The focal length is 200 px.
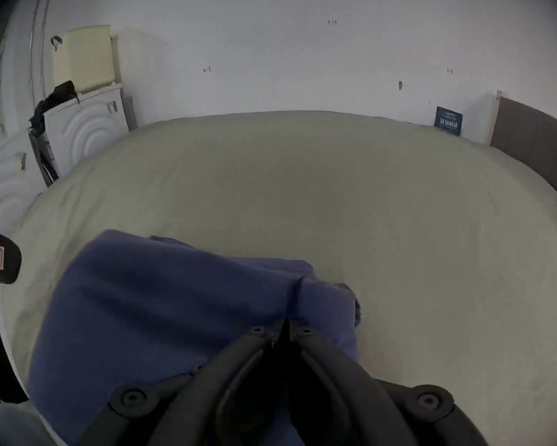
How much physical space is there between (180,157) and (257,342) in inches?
16.04

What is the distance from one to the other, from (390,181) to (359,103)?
79.4 centimetres

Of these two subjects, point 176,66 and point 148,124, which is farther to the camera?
point 148,124

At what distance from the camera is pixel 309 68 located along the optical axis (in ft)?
2.538

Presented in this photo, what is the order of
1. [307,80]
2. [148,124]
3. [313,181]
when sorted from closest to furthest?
[313,181] → [307,80] → [148,124]

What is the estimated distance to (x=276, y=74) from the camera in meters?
0.820

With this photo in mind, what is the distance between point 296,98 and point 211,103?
1.518 feet

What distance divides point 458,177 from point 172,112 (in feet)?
4.474

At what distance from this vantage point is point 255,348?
2.85 inches

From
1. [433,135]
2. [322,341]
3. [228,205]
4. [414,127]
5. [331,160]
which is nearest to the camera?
[322,341]

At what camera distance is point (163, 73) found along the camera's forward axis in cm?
86.7

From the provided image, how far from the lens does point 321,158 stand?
33.0cm

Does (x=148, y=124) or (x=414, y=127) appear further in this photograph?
(x=148, y=124)

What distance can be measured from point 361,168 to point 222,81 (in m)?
0.973

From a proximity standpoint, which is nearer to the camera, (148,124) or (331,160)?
(331,160)

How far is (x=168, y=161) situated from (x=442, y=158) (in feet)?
1.996

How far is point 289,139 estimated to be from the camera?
16.78 inches

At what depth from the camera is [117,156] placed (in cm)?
51.6

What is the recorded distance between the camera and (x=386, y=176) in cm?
27.5

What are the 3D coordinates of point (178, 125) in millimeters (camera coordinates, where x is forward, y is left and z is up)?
(784, 452, 439)

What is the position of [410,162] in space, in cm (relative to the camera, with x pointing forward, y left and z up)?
(32.5, -25.2, 11.9)

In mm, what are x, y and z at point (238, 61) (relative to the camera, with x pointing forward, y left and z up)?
(799, 210, 808)

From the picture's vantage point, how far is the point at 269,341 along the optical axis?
0.078 metres
